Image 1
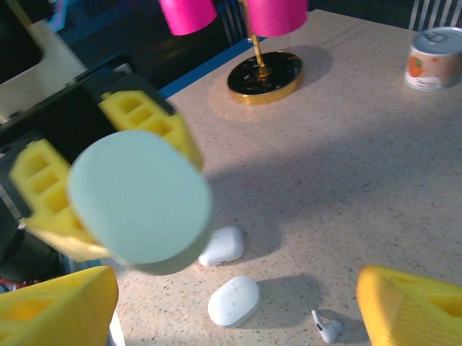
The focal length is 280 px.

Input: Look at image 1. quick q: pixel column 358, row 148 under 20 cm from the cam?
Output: nope
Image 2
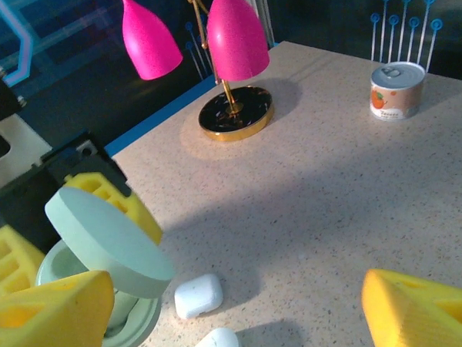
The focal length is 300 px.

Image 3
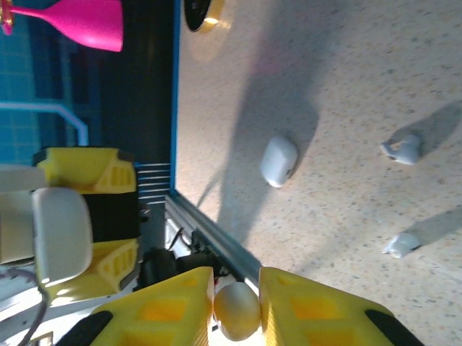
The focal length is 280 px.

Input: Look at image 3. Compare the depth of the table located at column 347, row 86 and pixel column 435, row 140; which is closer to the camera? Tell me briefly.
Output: Pixel column 435, row 140, it seems.
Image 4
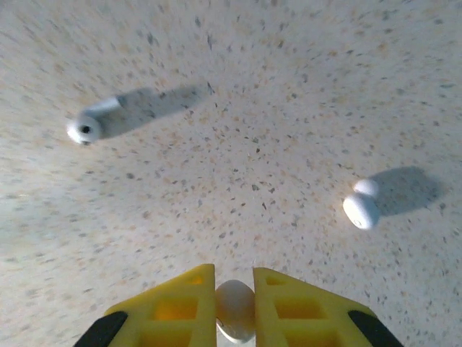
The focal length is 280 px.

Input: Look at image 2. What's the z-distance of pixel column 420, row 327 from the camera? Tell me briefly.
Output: The depth is 6.6 cm.
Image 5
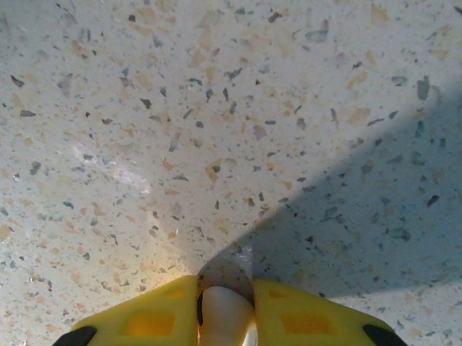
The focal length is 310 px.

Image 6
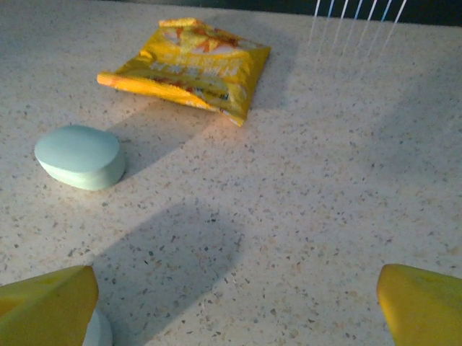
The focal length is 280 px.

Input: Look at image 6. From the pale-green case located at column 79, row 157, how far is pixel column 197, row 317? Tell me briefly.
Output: It comes to 12.5 cm.
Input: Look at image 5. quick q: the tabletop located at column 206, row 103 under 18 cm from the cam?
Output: yep
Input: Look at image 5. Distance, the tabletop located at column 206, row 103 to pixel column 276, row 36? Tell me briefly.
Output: It's about 2.1 cm.
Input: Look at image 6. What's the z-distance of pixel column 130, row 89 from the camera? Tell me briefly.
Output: 24.6 cm or so.
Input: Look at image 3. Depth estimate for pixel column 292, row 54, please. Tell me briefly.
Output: Depth: 32.9 cm.
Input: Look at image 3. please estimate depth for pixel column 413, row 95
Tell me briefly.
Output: Depth: 21.6 cm.
